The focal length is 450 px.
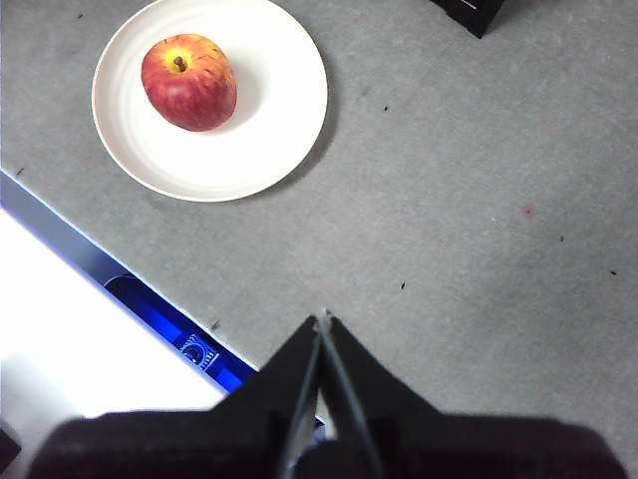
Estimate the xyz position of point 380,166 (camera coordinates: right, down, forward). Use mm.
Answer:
(48, -65, 407)

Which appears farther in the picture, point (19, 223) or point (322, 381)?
point (19, 223)

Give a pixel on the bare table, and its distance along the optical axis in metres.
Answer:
[478,230], 0.398 metres

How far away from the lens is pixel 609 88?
1.401 ft

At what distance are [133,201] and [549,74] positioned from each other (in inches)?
15.75

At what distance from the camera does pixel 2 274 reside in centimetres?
37.3

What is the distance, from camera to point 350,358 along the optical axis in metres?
0.100

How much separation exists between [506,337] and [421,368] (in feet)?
0.255

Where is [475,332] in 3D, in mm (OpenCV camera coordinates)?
(125, 80, 381)

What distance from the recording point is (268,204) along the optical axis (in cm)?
39.7

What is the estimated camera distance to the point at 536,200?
404mm

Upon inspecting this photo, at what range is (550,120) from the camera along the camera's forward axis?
0.419 metres

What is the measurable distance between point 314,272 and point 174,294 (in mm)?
118

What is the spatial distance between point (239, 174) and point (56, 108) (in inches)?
6.96

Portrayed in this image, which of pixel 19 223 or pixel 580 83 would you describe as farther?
pixel 580 83

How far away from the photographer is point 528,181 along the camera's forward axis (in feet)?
1.337

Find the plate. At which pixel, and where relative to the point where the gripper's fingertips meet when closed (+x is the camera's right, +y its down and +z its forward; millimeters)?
[270, 111], offset (-51, -141, 274)

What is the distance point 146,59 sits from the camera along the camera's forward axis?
34.8 centimetres

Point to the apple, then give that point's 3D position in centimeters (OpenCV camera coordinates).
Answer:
(190, 82), at (-10.3, -11.8, 34.2)

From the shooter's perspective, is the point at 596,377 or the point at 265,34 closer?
the point at 596,377
